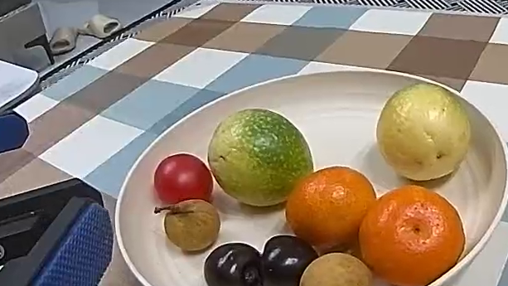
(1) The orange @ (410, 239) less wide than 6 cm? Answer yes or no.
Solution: yes
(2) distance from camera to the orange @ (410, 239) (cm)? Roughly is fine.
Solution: 19 cm
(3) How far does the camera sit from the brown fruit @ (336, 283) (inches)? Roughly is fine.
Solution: 7 in
